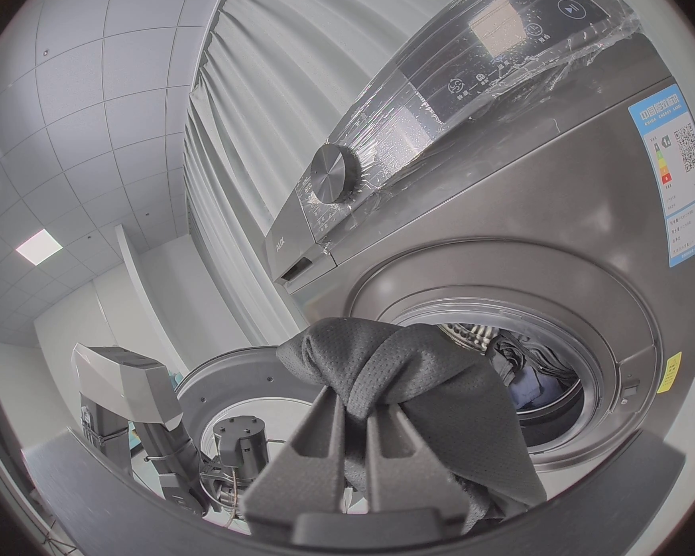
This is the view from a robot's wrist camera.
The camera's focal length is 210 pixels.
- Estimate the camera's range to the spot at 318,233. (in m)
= 0.249
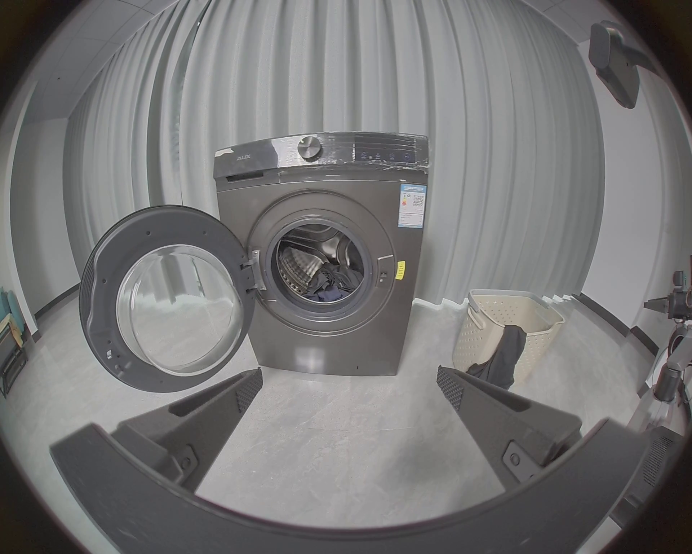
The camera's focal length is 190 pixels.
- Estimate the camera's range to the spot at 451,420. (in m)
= 0.508
